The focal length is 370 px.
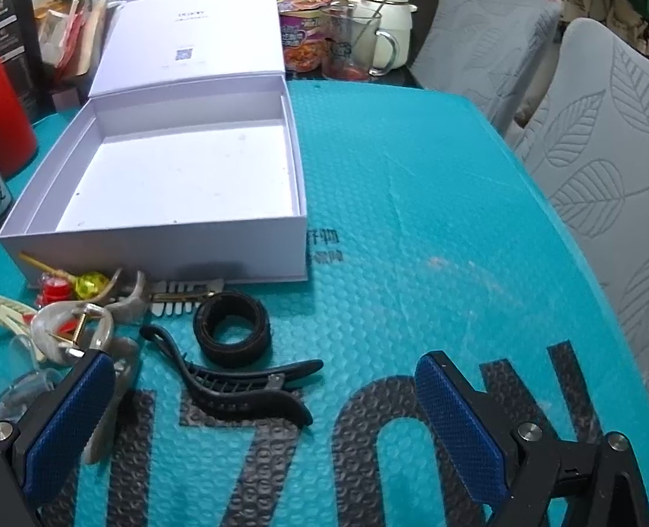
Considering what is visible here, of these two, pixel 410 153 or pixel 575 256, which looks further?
pixel 410 153

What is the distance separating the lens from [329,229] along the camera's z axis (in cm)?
28.1

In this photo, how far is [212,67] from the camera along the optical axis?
0.332 metres

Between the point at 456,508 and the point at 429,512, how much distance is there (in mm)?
16

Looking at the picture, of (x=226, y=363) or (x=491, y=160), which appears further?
(x=491, y=160)

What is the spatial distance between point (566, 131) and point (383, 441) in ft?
1.467

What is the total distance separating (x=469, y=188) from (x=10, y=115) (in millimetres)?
505

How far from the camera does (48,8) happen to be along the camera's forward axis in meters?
0.404

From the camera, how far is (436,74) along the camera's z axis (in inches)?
30.20

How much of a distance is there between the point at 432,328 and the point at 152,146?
318 mm

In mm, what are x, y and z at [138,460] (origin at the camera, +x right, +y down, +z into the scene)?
(-96, 110, 160)

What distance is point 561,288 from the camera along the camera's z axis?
0.835ft

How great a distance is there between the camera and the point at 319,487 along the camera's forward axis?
164mm

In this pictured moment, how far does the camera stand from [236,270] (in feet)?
0.764

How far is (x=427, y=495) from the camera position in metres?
0.164

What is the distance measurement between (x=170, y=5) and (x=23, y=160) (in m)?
0.284

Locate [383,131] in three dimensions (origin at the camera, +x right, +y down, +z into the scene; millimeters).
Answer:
(68, -141, 375)

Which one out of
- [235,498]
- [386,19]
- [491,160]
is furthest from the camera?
[386,19]

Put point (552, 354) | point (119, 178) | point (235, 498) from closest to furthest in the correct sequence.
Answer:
1. point (235, 498)
2. point (552, 354)
3. point (119, 178)

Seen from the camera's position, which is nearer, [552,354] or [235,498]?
[235,498]

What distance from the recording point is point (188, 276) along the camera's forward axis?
0.760 ft

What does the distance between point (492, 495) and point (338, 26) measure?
50.6 cm

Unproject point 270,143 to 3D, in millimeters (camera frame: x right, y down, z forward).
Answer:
(-52, -119, 346)
